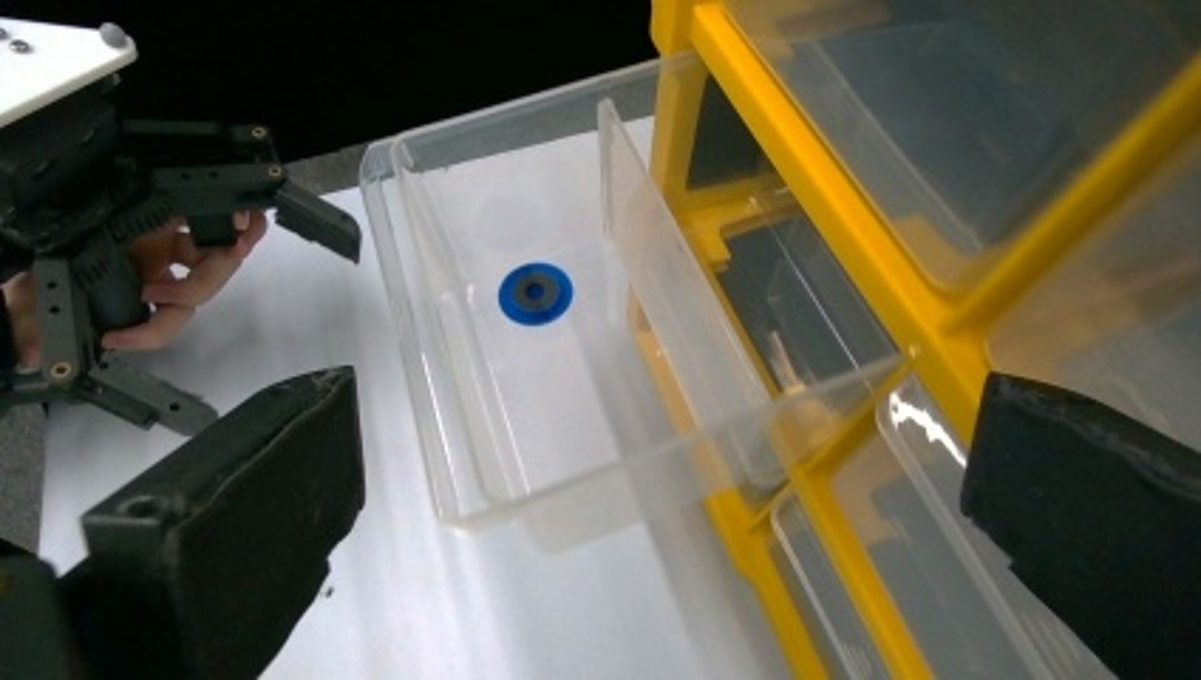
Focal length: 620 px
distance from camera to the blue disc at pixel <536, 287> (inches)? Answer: ~9.6in
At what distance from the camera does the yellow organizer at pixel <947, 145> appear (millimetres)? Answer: ~123mm
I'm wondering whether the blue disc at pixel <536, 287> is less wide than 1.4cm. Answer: nope
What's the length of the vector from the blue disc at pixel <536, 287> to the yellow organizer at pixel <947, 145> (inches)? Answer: ~6.1in
